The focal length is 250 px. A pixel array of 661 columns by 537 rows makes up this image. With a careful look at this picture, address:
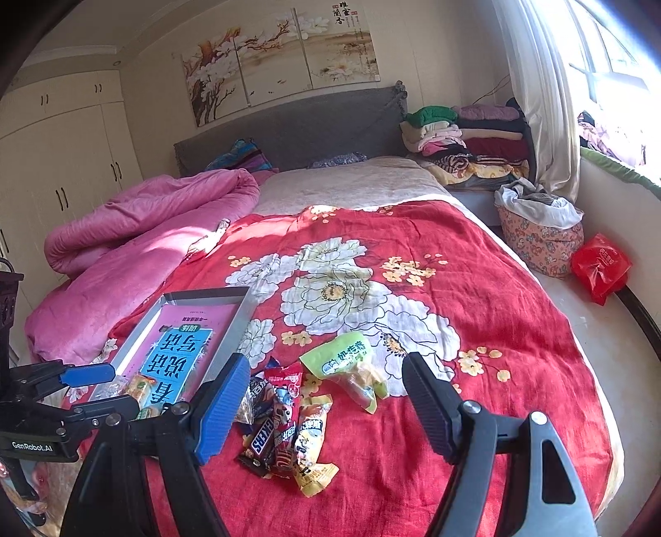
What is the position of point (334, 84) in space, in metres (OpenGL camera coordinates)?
(0.062, 1.753, -1.644)

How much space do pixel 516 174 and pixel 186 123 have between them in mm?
2870

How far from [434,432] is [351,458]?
0.508ft

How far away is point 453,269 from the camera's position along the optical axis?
0.375 metres

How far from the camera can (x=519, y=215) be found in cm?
96.5

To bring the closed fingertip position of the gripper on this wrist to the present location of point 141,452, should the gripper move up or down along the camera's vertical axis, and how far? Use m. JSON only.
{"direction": "down", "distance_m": 0.019}

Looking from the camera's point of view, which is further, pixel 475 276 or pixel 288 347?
pixel 475 276

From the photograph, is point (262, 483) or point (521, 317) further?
point (521, 317)

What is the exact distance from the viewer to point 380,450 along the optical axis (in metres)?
0.188

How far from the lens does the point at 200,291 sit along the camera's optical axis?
1.416 ft

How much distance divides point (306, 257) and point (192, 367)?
0.304 metres

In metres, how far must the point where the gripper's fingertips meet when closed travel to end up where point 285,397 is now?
0.110

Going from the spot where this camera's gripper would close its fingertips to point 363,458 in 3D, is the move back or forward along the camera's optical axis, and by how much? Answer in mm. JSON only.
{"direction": "forward", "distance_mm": 56}

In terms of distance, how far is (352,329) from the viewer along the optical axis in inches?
12.08

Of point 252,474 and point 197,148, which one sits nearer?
point 252,474

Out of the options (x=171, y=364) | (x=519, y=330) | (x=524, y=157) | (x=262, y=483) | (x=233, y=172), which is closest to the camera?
(x=262, y=483)

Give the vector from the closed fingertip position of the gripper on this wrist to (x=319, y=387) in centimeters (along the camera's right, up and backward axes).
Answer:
(-1.0, -6.9, -13.1)

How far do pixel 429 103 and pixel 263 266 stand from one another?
2.196 metres

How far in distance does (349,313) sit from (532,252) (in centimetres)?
122.5

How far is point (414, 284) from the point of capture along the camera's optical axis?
1.215ft

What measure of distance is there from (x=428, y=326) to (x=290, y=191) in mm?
1047

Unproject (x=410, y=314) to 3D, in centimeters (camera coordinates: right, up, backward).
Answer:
(10.3, -3.2, -30.3)

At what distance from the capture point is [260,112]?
5.688 ft

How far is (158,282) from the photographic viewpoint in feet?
1.762

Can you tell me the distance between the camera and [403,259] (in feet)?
1.447

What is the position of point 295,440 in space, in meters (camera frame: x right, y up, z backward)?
(-0.029, -0.137, -0.200)

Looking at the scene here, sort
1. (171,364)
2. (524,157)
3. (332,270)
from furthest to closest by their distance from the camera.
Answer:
(524,157), (332,270), (171,364)
